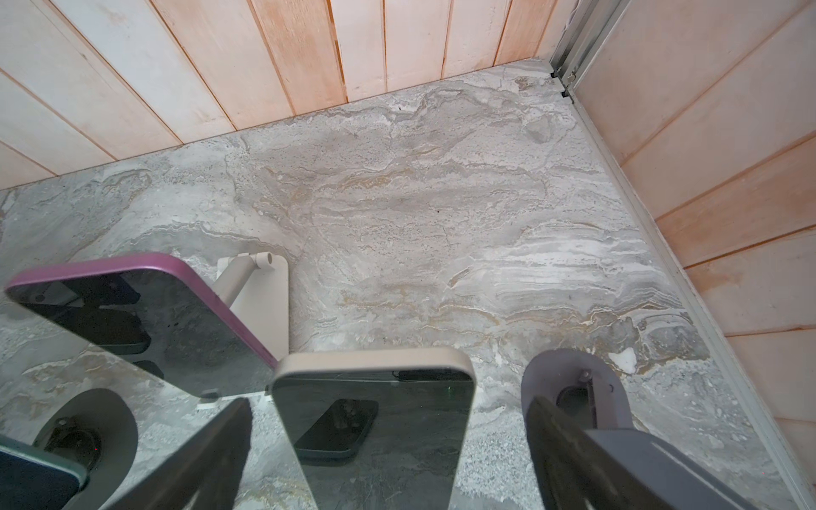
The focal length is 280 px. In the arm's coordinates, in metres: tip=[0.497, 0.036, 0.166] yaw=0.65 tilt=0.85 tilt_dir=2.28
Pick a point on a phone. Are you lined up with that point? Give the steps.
Phone: at (375, 424)
Where the gripper would land if lowered straight down: (385, 411)
Gap right in the image ≈ -0.004 m
Gap up in the image ≈ -0.005 m
Image right, in the arm's axes = (cos(yaw), sin(yaw)) = (cos(0.65), sin(0.65)) = (0.796, 0.605)
Image up, in the arm's axes = (-sin(yaw), cos(yaw)) = (-0.605, 0.796)
Move = gap right * image right + gap up * image up = -0.004 * (0.796, 0.605) + (-0.005) * (-0.605, 0.796) = (0.000, -0.006) m
Goal = tip + move = (0.497, 0.036) + (0.000, -0.006) = (0.497, 0.030) m
Distance to move = sqrt(0.000^2 + (-0.006)^2) = 0.006 m
Lined up (within 0.02 m)? 0.006 < 0.02, so yes
